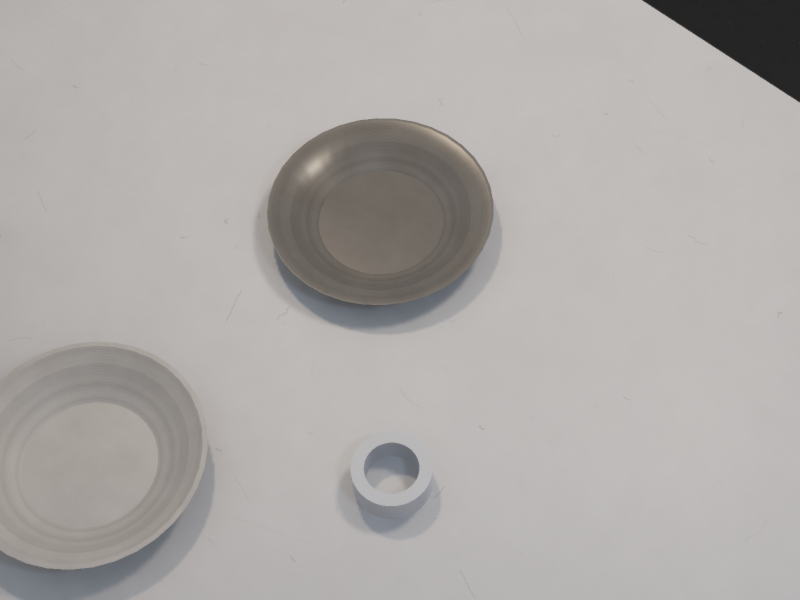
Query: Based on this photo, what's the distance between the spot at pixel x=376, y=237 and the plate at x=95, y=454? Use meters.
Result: about 0.223 meters
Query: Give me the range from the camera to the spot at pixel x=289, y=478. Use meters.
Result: about 0.833 meters
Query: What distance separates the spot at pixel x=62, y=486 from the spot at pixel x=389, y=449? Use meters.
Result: about 0.192 meters
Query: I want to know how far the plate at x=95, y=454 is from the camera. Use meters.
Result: about 0.840 meters
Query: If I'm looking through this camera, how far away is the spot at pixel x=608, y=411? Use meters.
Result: about 0.849 meters
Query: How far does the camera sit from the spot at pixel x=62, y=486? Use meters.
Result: about 0.830 meters
